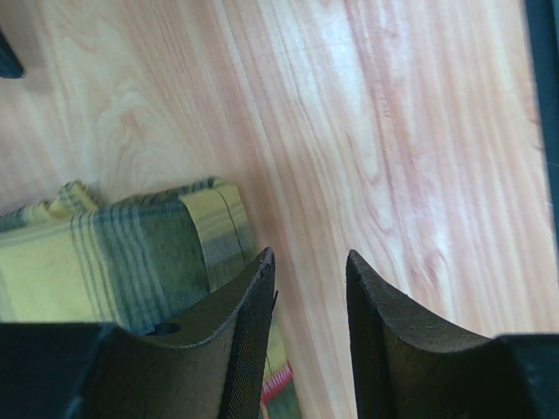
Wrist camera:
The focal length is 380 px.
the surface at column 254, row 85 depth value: 162mm
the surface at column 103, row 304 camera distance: 155mm
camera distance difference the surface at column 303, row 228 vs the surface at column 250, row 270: 54mm
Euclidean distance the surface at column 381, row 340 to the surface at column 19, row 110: 182mm
